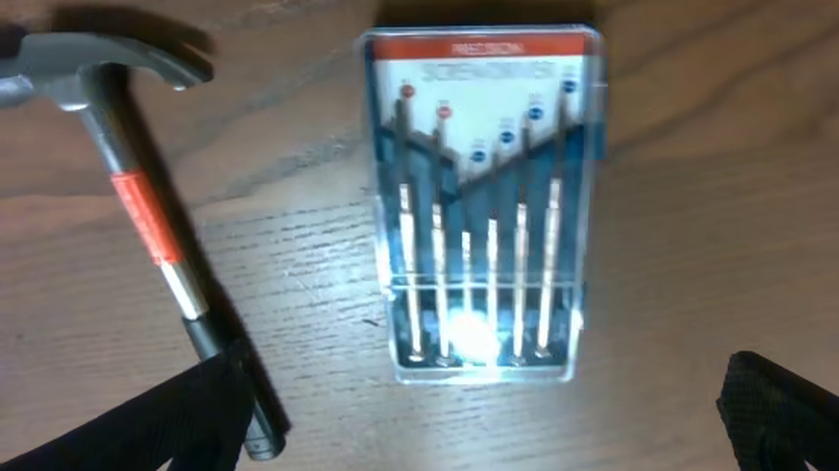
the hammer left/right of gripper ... left
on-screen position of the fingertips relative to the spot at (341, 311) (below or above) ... below
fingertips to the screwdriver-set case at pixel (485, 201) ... 0.08 m
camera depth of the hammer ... 0.17 m
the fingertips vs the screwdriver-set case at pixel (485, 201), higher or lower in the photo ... lower
